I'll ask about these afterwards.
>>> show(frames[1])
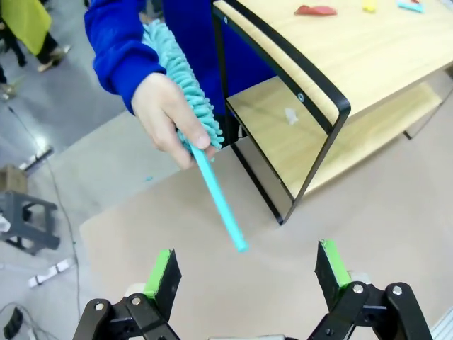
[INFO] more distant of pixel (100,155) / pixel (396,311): pixel (100,155)
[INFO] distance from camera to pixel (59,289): 1.28 m
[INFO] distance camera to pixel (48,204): 1.44 m
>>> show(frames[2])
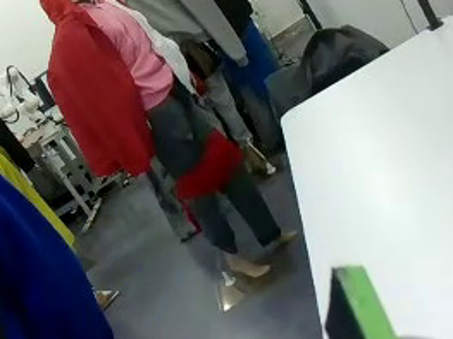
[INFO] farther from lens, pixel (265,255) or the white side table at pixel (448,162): pixel (265,255)
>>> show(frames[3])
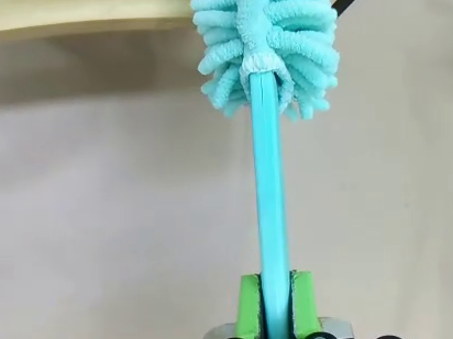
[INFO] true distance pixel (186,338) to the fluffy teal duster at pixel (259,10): 0.31 m
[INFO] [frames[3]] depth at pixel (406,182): 0.45 m
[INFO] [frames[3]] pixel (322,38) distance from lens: 0.15 m
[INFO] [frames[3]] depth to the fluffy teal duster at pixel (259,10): 0.15 m
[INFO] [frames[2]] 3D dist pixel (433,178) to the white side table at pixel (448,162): 0.05 m
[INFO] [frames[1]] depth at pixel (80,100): 1.88 m
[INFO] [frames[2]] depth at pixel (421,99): 1.30 m
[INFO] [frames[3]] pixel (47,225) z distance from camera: 0.34 m
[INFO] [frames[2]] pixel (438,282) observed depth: 0.81 m
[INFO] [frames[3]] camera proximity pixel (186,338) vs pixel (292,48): pixel (292,48)
